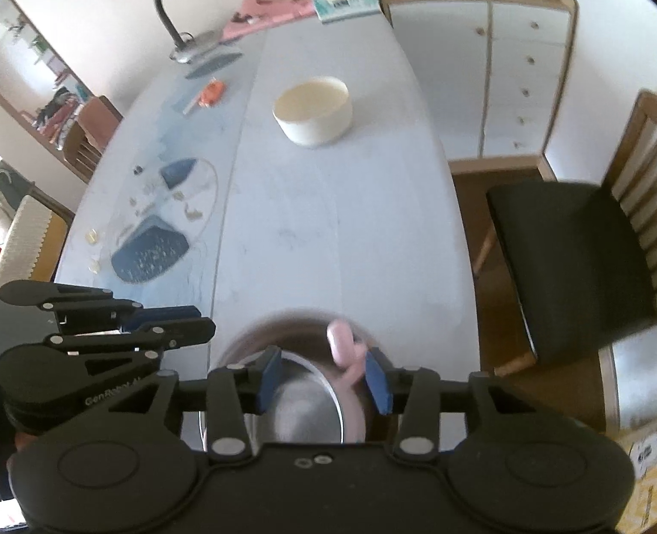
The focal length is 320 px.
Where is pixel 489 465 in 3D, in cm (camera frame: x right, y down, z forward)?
(3.1, 3.7, 4.6)

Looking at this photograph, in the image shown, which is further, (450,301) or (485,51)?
(485,51)

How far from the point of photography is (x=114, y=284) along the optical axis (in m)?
0.447

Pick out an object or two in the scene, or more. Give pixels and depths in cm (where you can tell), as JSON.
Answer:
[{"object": "pink curled handle", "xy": [346, 348], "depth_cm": 21.5}, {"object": "small bowl", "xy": [307, 410]}, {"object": "white cabinet", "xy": [480, 74], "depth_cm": 79.2}, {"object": "large steel bowl", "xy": [297, 326]}]

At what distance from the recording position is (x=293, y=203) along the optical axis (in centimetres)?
40.8

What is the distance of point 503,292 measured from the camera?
100.2 cm

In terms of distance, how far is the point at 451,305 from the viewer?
302mm

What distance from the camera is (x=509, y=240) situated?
619 millimetres

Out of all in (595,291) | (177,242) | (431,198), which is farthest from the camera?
(595,291)

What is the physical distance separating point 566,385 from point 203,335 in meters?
1.120

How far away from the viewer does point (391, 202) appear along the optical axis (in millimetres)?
370

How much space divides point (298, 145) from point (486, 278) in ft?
2.868

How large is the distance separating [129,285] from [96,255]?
0.161m

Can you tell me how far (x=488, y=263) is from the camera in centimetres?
105.9

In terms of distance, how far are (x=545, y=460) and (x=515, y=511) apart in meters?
0.016

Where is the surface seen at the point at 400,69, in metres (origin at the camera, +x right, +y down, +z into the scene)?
(0.129, -0.354, 0.482)

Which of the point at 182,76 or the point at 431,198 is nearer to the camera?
the point at 431,198

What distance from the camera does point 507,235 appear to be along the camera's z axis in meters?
0.623
